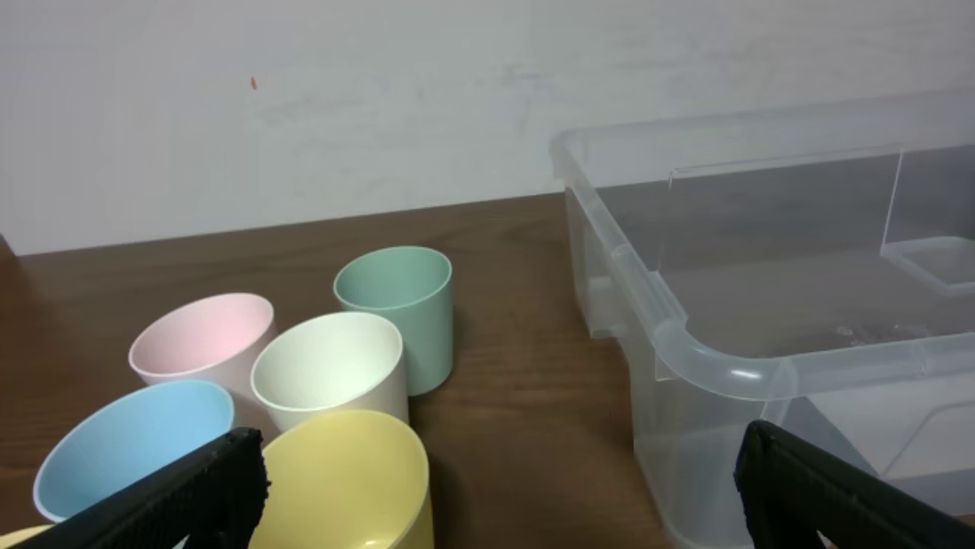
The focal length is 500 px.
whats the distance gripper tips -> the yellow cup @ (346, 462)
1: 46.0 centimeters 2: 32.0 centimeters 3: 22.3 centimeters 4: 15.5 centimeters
4
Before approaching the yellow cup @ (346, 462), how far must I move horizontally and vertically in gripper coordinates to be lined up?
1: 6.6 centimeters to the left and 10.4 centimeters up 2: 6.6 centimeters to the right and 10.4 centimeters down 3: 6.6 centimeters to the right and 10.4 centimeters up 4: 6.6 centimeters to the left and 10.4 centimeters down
4
